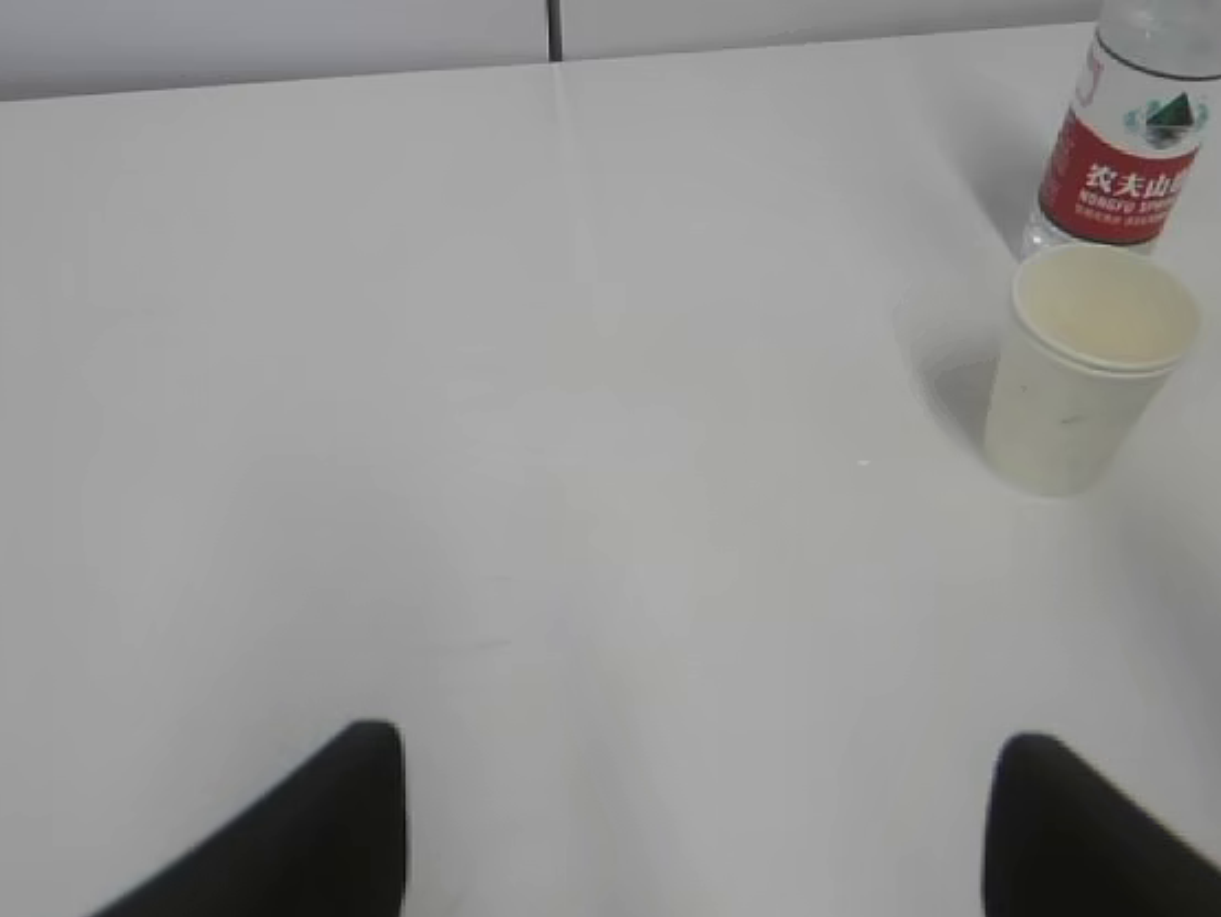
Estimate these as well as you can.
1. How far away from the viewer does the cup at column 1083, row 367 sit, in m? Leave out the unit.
0.397
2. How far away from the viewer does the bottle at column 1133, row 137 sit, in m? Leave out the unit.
0.487
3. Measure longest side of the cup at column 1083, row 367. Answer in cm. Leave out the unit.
10.0
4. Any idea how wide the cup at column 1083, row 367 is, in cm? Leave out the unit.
5.9
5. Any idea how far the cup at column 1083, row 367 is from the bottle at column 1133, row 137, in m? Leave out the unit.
0.154
